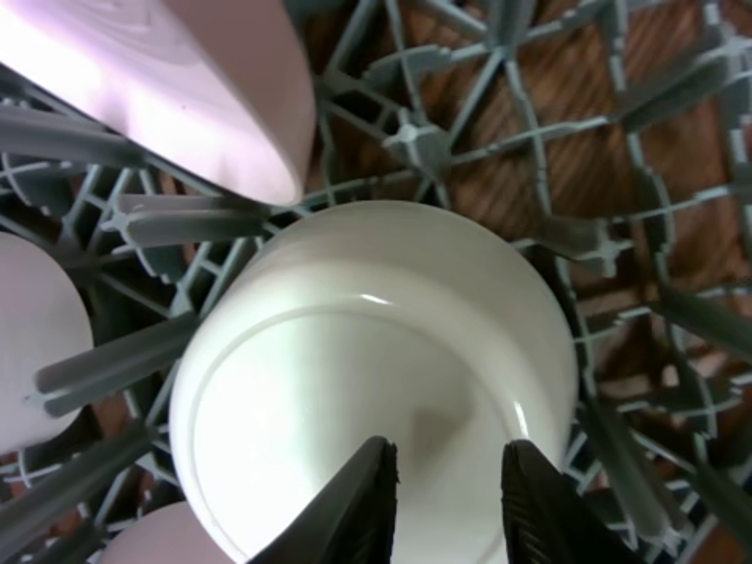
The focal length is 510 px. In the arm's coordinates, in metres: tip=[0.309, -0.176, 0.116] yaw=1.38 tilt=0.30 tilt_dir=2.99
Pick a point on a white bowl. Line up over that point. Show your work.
White bowl: at (21, 329)
Where the gripper would land: (447, 420)
Error right in the picture ≈ -0.126 m
Error up in the picture ≈ 0.013 m
Picture right, in the arm's axes = (cos(yaw), sin(yaw)) = (cos(1.38), sin(1.38)) = (0.190, 0.982)
Picture up, in the arm's axes = (-sin(yaw), cos(yaw)) = (-0.982, 0.190)
Move = error right · picture right + error up · picture up = -0.126 · (0.190, 0.982) + 0.013 · (-0.982, 0.190) = (-0.037, -0.121) m
Goal = tip + move = (0.309, -0.176) + (-0.037, -0.121) = (0.272, -0.297) m
Distance to move = √((-0.037)² + (-0.121)²) = 0.127 m
Already lined up (within 0.02 m)? 0.127 ≥ 0.02, so no
